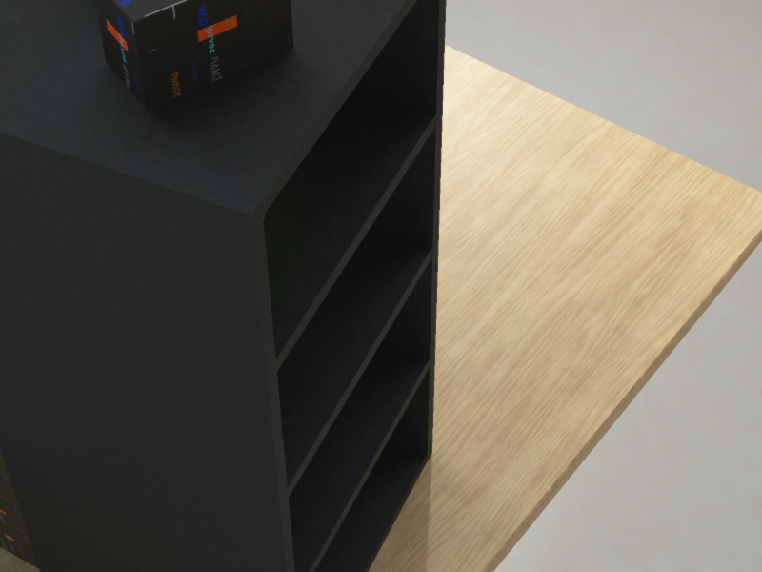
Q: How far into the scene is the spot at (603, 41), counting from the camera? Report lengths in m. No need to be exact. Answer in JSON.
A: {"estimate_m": 3.3}
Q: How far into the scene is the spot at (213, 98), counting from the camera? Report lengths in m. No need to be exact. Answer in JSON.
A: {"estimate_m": 1.1}
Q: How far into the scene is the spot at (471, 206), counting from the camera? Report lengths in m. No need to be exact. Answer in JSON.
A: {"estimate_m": 2.0}
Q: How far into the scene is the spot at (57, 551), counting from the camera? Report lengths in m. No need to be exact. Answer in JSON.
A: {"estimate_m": 1.6}
